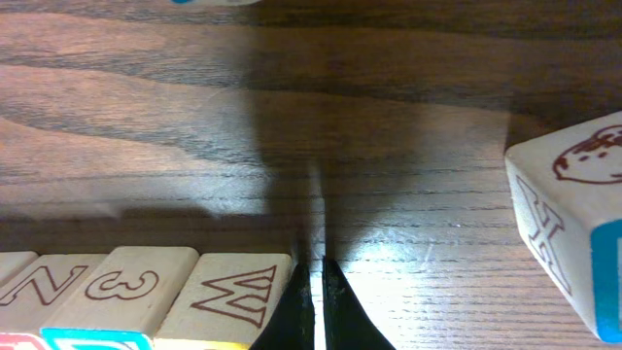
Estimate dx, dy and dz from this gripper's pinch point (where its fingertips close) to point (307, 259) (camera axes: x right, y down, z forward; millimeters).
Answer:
(0, -8, 2)

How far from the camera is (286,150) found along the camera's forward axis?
0.266 ft

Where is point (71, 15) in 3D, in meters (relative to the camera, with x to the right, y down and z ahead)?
(-0.054, -0.036, 0.071)

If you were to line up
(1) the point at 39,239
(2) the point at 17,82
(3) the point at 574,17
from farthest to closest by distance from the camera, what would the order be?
(1) the point at 39,239 → (2) the point at 17,82 → (3) the point at 574,17

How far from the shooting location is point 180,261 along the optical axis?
9.6cm

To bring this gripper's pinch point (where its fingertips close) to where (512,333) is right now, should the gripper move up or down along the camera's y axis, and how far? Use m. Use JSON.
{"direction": "down", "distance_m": 0.018}

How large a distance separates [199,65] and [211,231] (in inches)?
1.93

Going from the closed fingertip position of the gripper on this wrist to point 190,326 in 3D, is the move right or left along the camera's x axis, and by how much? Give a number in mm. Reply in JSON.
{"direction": "left", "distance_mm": 29}

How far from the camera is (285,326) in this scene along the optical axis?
2.41 inches

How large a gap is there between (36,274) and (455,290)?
0.440 ft

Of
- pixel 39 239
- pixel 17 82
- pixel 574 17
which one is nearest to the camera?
pixel 574 17

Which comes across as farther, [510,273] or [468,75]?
[510,273]

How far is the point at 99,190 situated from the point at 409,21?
0.314 ft

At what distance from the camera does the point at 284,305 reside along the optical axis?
0.069 meters

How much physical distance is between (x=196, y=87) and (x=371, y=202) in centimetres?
5.3

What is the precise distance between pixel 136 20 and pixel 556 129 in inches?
3.86

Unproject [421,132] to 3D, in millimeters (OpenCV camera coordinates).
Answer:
(27, -10, 75)

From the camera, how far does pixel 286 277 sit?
92 millimetres

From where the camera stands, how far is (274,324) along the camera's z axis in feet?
0.203

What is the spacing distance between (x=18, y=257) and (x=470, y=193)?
14.7 cm

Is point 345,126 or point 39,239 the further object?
point 39,239

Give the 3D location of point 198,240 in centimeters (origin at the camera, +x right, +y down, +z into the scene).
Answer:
(-3.4, 2.1, 9.9)

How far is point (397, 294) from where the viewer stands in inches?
3.93

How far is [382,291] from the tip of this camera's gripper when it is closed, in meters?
0.025

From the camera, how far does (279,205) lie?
8.9cm

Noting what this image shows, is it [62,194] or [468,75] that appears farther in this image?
[62,194]

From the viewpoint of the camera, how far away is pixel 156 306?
0.083 meters
